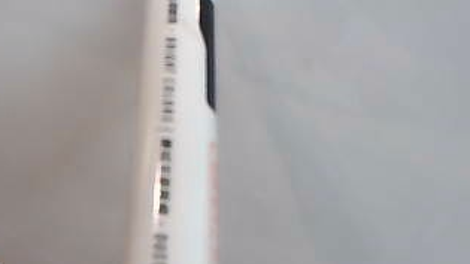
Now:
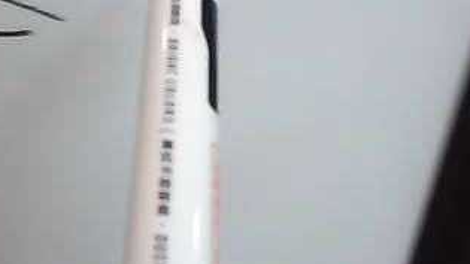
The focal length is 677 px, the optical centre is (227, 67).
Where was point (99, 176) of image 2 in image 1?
out of view
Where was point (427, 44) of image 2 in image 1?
out of view
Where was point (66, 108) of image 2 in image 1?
out of view
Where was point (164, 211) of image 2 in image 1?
moved
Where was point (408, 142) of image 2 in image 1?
out of view
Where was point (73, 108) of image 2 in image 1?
out of view
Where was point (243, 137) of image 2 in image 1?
out of view
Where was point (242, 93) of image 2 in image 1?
out of view
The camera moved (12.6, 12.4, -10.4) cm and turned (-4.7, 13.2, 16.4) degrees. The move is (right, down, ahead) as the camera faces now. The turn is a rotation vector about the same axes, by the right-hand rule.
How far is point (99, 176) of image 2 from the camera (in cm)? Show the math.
Same point in image 1: out of view, so can't triangulate
Depth ≈ 33.6 cm
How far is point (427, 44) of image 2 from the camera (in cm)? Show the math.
Same point in image 1: out of view, so can't triangulate
Depth ≈ 28.3 cm
